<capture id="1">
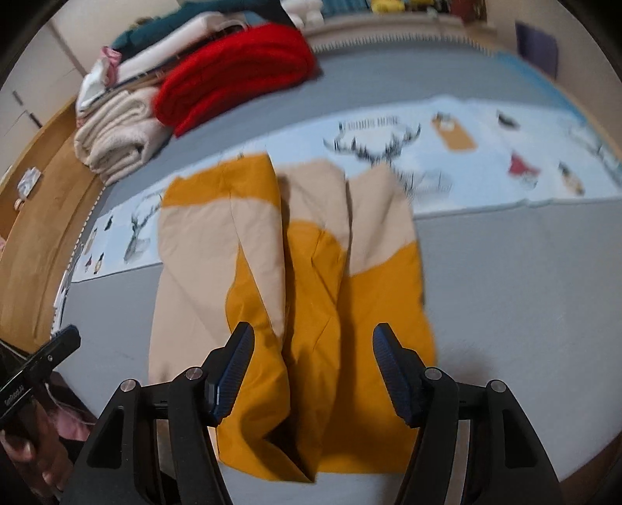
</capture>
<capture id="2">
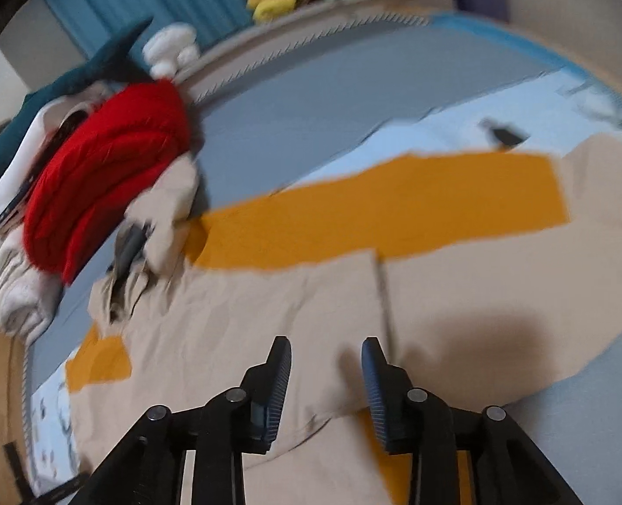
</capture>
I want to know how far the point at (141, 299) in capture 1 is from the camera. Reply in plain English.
The point at (141, 299) in capture 1 appears at a camera distance of 38.5 cm.
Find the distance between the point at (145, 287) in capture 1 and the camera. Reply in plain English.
The scene depth at the point at (145, 287) in capture 1 is 39.2 cm.
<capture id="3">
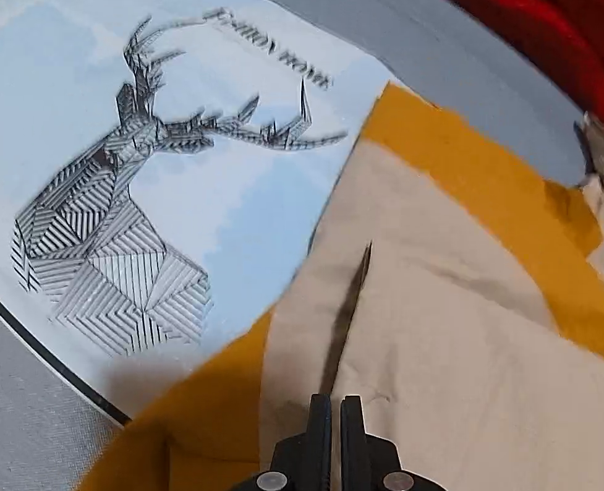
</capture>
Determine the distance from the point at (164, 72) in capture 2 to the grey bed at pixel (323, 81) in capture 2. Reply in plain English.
The grey bed at pixel (323, 81) in capture 2 lies at a distance from the point at (164, 72) in capture 2 of about 68.2 cm.
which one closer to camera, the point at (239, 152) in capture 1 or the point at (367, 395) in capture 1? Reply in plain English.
Between the point at (239, 152) in capture 1 and the point at (367, 395) in capture 1, the one closer to the camera is the point at (367, 395) in capture 1.
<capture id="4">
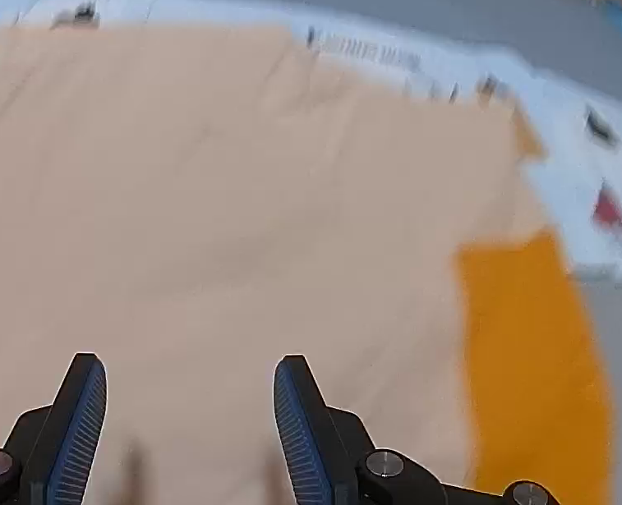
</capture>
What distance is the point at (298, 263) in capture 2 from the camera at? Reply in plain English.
The point at (298, 263) in capture 2 is at a depth of 25.0 cm.
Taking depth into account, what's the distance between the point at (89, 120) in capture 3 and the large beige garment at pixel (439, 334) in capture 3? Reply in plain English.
The distance of the point at (89, 120) in capture 3 from the large beige garment at pixel (439, 334) in capture 3 is about 22.0 cm.
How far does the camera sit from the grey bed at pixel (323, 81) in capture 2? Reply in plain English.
The depth of the grey bed at pixel (323, 81) in capture 2 is 48.7 cm.
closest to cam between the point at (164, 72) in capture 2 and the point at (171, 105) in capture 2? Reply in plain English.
The point at (164, 72) in capture 2 and the point at (171, 105) in capture 2 differ in depth, and the closer of them is the point at (171, 105) in capture 2.
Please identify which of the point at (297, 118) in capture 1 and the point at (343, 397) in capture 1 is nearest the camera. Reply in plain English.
Of the point at (297, 118) in capture 1 and the point at (343, 397) in capture 1, the shallower in depth is the point at (343, 397) in capture 1.
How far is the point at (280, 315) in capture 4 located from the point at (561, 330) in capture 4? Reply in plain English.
The point at (280, 315) in capture 4 and the point at (561, 330) in capture 4 are 19.7 cm apart.
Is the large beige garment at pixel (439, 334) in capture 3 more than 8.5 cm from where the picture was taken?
yep
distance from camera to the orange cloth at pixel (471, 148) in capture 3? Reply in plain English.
The depth of the orange cloth at pixel (471, 148) in capture 3 is 23.2 cm.
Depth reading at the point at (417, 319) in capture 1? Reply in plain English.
The range from the camera to the point at (417, 319) in capture 1 is 21.1 cm.
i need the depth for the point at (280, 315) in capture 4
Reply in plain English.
The camera is separated from the point at (280, 315) in capture 4 by 28.1 cm.
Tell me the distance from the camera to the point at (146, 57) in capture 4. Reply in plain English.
The distance from the camera to the point at (146, 57) in capture 4 is 37.0 cm.
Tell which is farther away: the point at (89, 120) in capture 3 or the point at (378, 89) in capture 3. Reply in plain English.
Of the point at (89, 120) in capture 3 and the point at (378, 89) in capture 3, the one farther from the camera is the point at (378, 89) in capture 3.
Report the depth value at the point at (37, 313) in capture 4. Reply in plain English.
From where the picture was taken, the point at (37, 313) in capture 4 is about 23.7 cm away.
